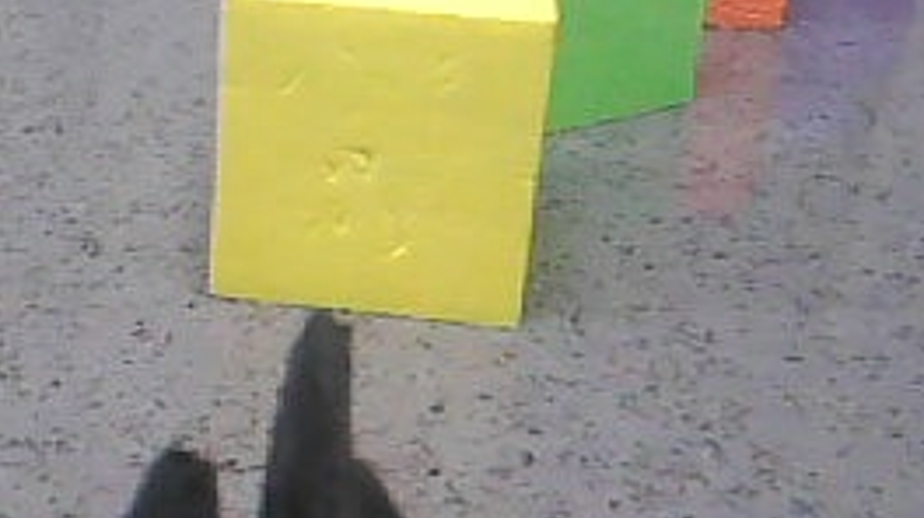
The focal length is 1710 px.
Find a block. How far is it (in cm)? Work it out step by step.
Position in the image: (390, 47)
Edge pixels: (222, 100), (540, 129)
Span in pixels = √((540 − 222)² + (129 − 100)²) = 319 px
Real span ≈ 5.8 cm
Depth = focal length × real span / span in pixels = 1710 × 5.8 / 319 = 31.1 cm
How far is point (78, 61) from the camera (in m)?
0.450
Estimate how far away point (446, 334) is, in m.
0.325
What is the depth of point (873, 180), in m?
0.402
